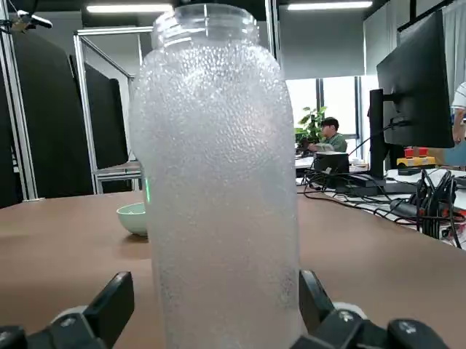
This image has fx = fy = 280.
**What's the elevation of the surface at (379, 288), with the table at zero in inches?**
0.0 inches.

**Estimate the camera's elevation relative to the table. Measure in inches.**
7.0 inches.

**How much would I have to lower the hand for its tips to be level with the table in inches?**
4.2 inches.

